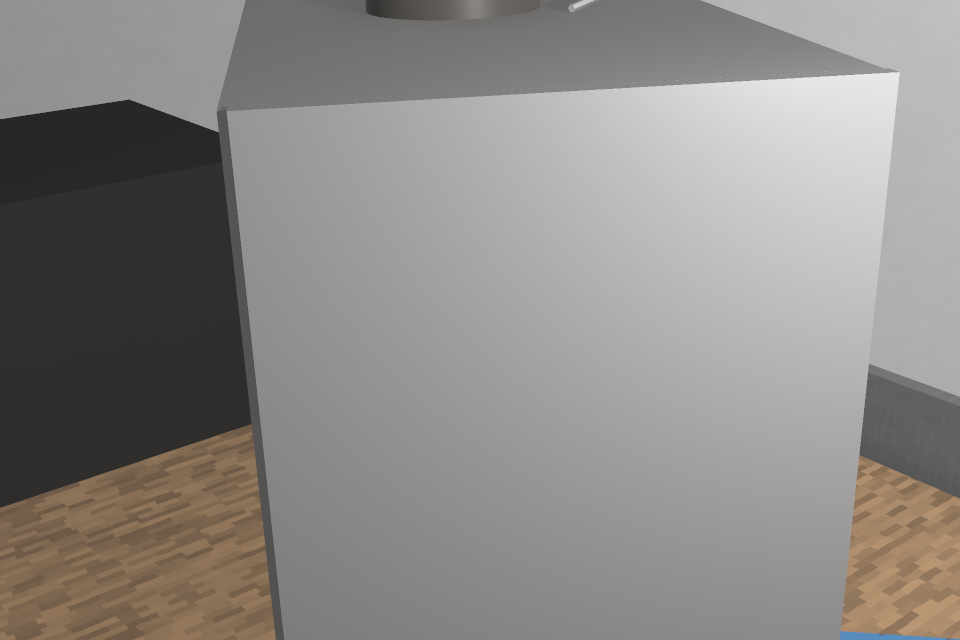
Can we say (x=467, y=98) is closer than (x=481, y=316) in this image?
Yes

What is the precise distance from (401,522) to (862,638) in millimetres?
636

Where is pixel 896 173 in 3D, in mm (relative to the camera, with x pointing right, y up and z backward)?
(938, 330, -2660)

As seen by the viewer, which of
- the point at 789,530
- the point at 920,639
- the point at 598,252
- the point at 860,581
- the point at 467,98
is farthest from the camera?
the point at 860,581

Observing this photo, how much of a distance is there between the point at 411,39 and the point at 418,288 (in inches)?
5.89

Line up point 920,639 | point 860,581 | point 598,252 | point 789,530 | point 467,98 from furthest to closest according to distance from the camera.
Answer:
point 860,581 → point 920,639 → point 789,530 → point 598,252 → point 467,98

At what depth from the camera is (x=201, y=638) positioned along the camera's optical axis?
3.442 feet

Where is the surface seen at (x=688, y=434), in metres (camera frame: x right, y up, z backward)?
(0.080, -0.044, -0.455)

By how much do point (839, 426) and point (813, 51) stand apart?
14.7cm

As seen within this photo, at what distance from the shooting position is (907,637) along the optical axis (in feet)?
3.14

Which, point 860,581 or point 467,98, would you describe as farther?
point 860,581

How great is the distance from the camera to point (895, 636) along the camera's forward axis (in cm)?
95.8

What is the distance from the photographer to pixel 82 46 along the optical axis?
3.82 meters

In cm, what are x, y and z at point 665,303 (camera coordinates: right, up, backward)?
(6.8, 0.6, -43.3)

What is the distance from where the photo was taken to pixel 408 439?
0.44 metres

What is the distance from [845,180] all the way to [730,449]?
11.2 centimetres

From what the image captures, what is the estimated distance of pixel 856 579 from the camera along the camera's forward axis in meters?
1.10

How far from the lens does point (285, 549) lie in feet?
1.47

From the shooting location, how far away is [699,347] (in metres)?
0.44

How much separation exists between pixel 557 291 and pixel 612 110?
6.7 centimetres

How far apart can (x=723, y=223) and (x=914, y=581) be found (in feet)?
2.61

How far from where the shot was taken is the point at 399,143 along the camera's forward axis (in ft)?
1.30
